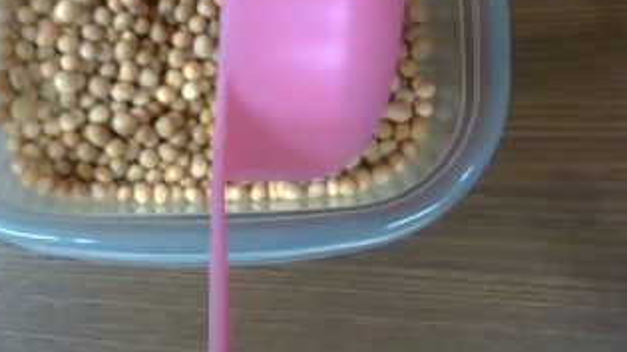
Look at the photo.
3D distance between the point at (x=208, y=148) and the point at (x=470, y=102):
8.7 centimetres
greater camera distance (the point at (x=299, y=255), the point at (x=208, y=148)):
The point at (x=208, y=148)
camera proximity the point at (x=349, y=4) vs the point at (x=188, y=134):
The point at (x=349, y=4)
